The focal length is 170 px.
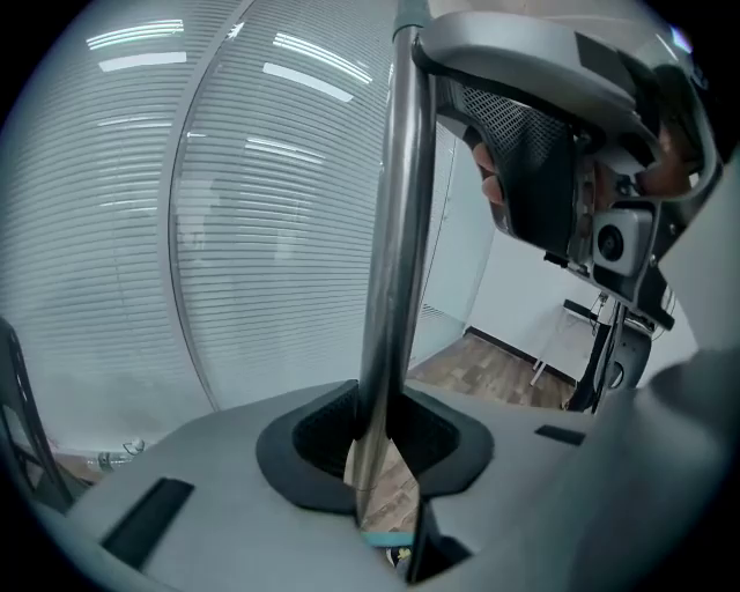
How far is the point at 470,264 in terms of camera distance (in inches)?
52.85

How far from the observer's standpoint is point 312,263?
0.555 metres

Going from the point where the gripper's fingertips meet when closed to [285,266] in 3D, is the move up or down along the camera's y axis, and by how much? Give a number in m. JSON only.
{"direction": "up", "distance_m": 0.143}

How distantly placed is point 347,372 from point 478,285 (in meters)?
1.580

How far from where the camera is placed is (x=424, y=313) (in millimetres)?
1114

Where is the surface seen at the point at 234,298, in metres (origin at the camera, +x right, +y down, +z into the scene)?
(-0.406, 0.010, 0.436)

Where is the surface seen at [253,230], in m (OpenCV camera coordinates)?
(-0.325, -0.178, 0.410)

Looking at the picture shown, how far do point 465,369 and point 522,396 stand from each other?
53.8 centimetres

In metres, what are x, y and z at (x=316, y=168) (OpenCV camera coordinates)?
(-0.168, -0.382, 0.444)

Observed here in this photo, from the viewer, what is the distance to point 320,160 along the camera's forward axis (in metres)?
0.440

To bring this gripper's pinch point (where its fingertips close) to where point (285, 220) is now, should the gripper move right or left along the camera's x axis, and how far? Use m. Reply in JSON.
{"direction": "left", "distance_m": 0.261}

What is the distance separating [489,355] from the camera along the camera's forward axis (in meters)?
1.586

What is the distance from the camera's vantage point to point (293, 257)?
1.670ft

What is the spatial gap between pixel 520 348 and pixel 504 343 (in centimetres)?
19.4

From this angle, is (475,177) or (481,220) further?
(481,220)

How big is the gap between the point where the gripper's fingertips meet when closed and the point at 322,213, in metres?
0.537

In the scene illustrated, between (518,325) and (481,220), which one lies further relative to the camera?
(518,325)

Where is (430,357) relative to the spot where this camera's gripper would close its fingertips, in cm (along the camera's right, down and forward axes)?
(50.9, 50.1, 135.4)

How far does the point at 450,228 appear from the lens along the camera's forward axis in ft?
3.194

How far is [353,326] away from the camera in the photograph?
768mm

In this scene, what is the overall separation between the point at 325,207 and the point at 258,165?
230 millimetres

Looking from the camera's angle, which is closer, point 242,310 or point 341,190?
point 242,310

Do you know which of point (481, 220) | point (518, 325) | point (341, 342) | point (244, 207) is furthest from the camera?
point (518, 325)

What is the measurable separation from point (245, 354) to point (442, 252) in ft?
3.574

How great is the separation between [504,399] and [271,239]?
66.99 inches

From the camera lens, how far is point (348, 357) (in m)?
0.825

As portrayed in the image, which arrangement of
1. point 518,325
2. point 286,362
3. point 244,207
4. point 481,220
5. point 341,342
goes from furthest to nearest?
point 518,325, point 481,220, point 341,342, point 286,362, point 244,207
